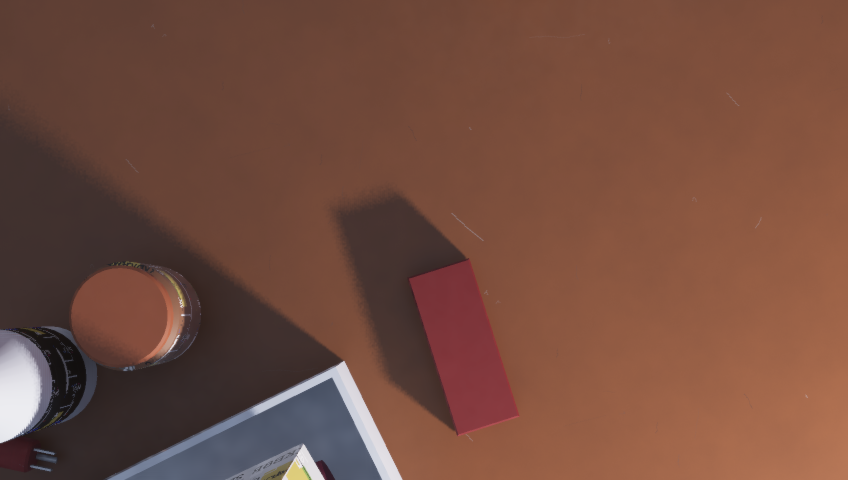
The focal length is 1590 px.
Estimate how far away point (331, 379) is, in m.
1.228
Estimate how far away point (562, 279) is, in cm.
123.4
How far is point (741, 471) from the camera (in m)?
1.228
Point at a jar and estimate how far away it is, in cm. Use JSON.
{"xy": [134, 315], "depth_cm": 109.6}
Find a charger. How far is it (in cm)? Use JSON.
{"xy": [24, 454], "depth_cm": 119.0}
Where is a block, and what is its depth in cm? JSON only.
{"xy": [463, 347], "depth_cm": 120.1}
